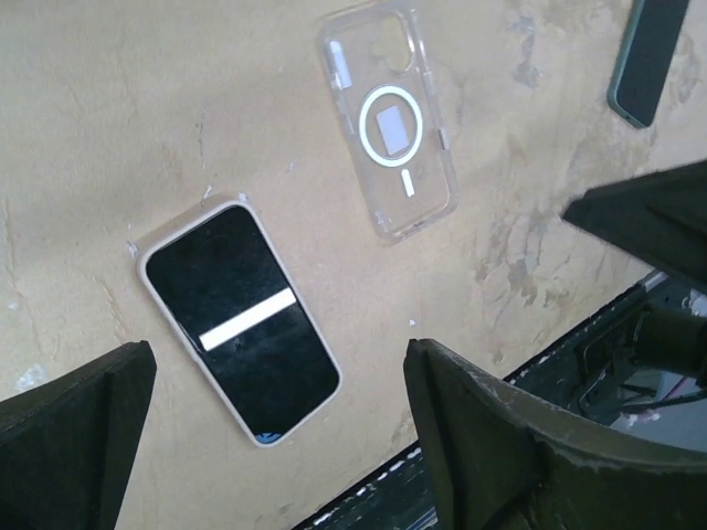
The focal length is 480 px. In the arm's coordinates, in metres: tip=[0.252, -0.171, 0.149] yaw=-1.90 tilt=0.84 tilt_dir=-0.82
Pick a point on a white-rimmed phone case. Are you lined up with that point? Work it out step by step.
White-rimmed phone case: at (170, 234)
Going straight down, the gripper lands at: (181, 290)
Offset right in the image ~ -0.003 m
Offset up in the image ~ 0.031 m
Image right, in the arm's axes = (cos(yaw), sin(yaw)) = (cos(-1.90), sin(-1.90)) = (-0.323, -0.946)
Image up, in the arm's axes = (-sin(yaw), cos(yaw)) = (0.946, -0.323)
Move = offset right * image right + offset up * image up = -0.003 * (-0.323, -0.946) + 0.031 * (0.946, -0.323) = (0.030, -0.007) m
New position = tip + move = (0.252, -0.171) + (0.030, -0.007) = (0.282, -0.178) m
Distance to move = sqrt(0.030**2 + (-0.007)**2) = 0.031 m
Lined up (within 0.02 m)? 0.031 >= 0.02, so no
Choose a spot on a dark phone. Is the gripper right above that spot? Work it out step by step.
Dark phone: at (219, 282)
Going straight down, the gripper lands at: (181, 290)
Offset right in the image ~ 0.021 m
Offset up in the image ~ 0.003 m
Image right, in the arm's axes = (cos(yaw), sin(yaw)) = (cos(-1.90), sin(-1.90)) = (-0.323, -0.946)
Image up, in the arm's axes = (-sin(yaw), cos(yaw)) = (0.946, -0.323)
Move = offset right * image right + offset up * image up = 0.021 * (-0.323, -0.946) + 0.003 * (0.946, -0.323) = (-0.004, -0.021) m
New position = tip + move = (0.252, -0.171) + (-0.004, -0.021) = (0.248, -0.192) m
Distance to move = sqrt((-0.004)**2 + (-0.021)**2) = 0.021 m
Lined up (within 0.02 m)? 0.021 >= 0.02, so no
